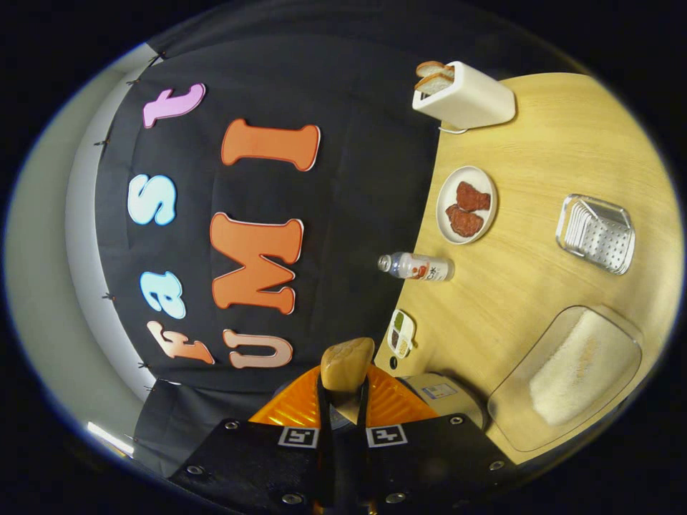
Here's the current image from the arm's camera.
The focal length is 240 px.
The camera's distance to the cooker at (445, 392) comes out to thirteen inches.
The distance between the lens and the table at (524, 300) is twelve inches.
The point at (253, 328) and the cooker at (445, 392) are twenty-nine inches apart.
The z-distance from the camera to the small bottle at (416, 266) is nineteen inches.
